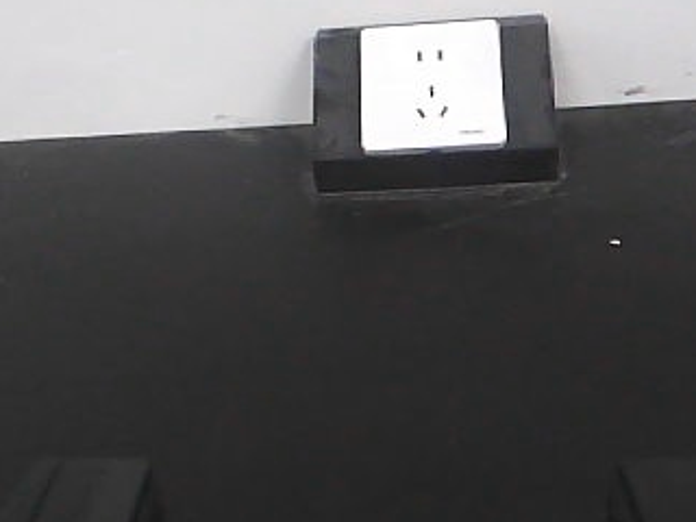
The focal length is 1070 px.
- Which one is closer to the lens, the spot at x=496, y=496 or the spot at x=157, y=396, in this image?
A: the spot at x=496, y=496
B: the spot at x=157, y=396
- A
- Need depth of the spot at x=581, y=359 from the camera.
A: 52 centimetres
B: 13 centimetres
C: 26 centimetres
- A
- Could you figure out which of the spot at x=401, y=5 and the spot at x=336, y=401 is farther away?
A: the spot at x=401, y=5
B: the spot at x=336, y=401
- A
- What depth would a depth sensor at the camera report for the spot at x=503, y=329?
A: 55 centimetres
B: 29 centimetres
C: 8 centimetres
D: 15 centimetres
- A
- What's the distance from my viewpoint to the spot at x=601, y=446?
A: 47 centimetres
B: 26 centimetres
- A
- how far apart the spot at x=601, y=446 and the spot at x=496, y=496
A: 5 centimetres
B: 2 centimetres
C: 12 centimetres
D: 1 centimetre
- A
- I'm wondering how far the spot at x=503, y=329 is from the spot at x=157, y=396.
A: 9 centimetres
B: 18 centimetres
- B
